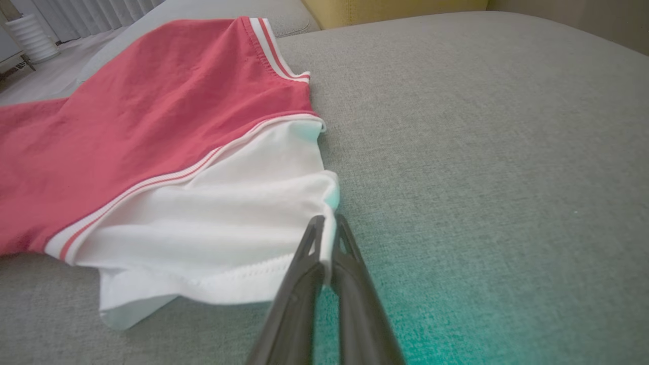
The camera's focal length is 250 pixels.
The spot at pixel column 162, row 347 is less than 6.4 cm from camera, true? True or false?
False
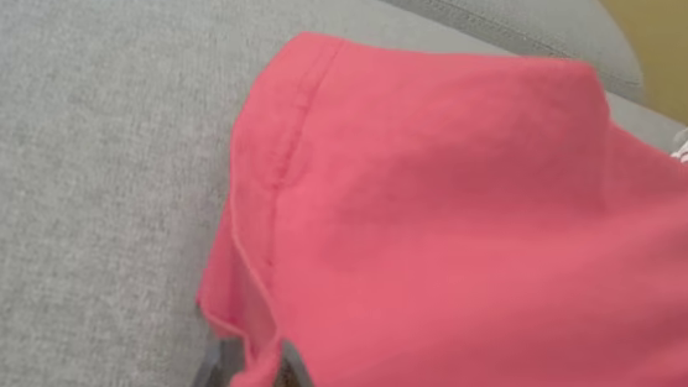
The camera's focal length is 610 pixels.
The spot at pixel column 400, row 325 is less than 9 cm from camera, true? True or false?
False
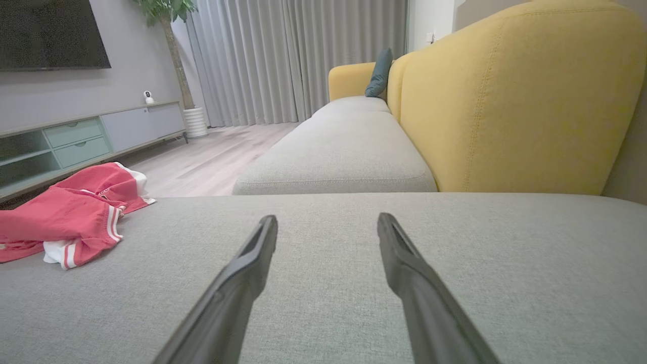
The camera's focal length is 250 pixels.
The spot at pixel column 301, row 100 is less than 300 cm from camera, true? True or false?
False
